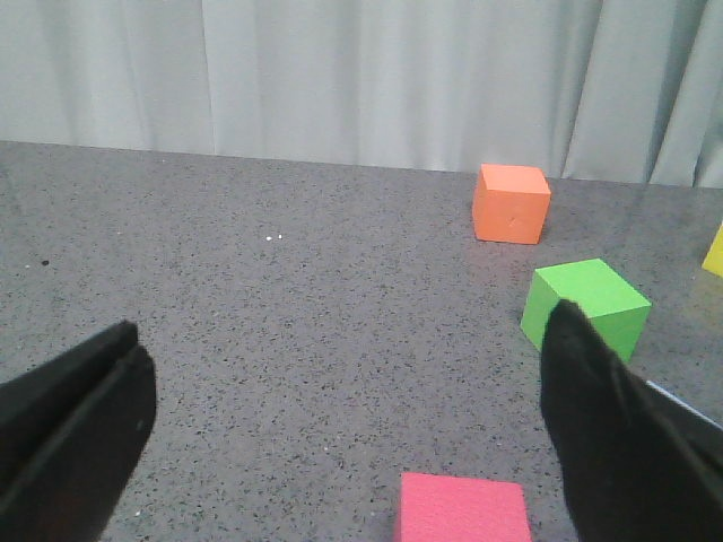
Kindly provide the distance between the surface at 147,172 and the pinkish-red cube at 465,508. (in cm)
About 55.0 centimetres.

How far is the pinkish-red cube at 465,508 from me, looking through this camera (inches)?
About 10.6 inches.

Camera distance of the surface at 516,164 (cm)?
About 70.3 centimetres.

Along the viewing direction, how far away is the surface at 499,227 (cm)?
About 56.5 centimetres.

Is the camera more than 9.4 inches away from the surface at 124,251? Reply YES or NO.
YES.

